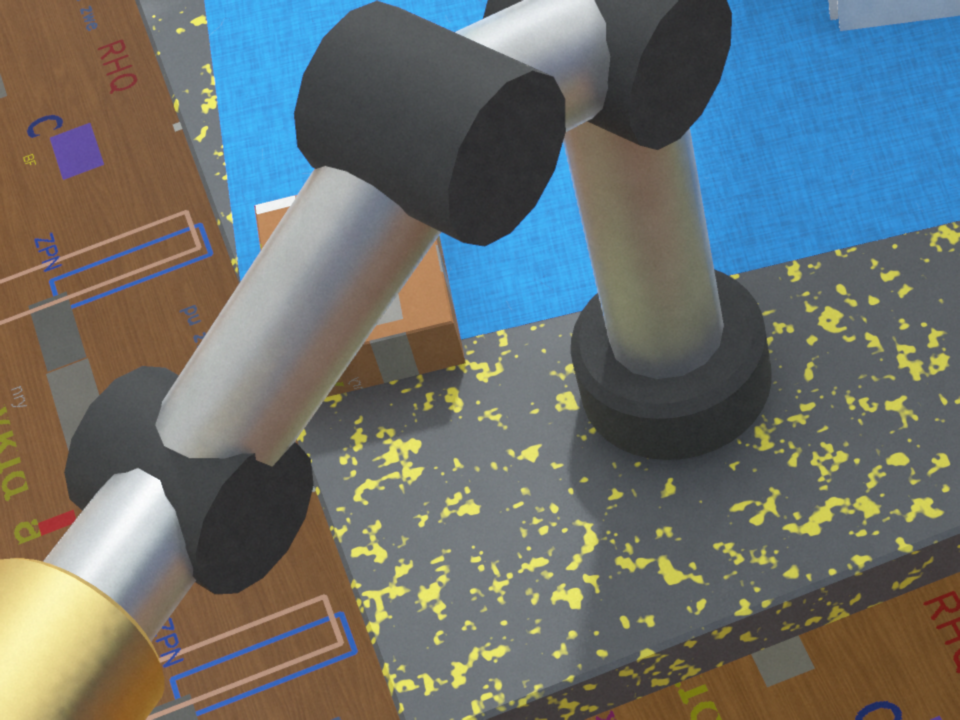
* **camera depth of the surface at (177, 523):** 83.3 cm
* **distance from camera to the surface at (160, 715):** 167.5 cm
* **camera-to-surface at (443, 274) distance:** 102.0 cm
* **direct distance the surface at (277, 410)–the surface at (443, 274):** 20.9 cm
